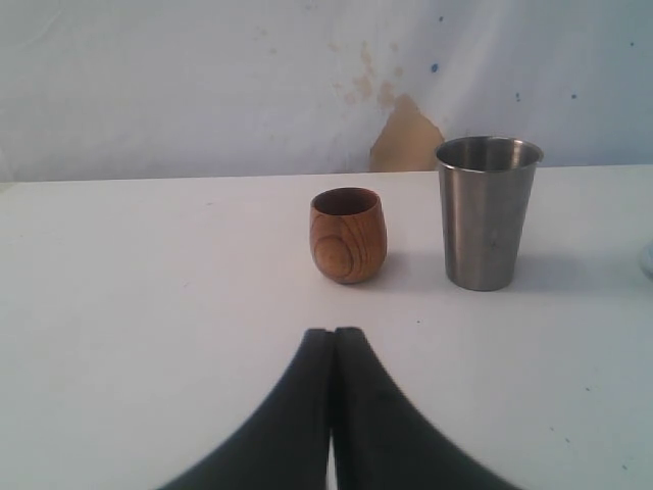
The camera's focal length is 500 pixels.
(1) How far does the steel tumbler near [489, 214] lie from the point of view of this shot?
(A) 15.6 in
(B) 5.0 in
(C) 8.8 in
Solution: A
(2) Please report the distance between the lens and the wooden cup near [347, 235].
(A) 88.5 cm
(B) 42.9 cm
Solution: B
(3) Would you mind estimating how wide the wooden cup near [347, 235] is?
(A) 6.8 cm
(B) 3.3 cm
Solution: A
